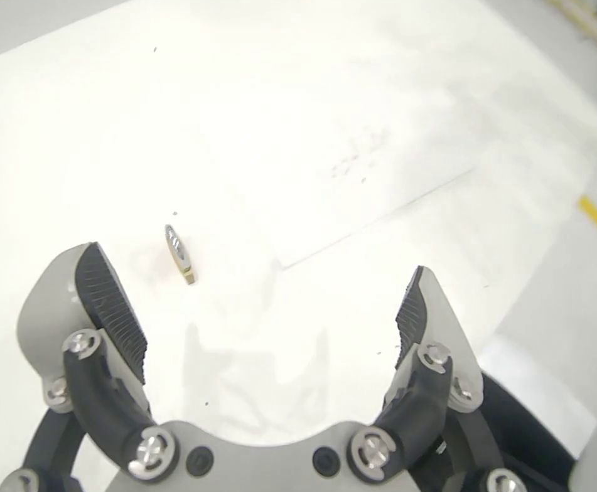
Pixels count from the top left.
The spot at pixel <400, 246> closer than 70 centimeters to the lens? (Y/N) Y
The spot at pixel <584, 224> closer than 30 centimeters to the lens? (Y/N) N
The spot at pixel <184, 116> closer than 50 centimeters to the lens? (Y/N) Y
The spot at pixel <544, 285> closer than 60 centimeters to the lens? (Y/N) Y
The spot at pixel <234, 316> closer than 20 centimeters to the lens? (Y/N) N
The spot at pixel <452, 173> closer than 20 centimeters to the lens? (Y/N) N
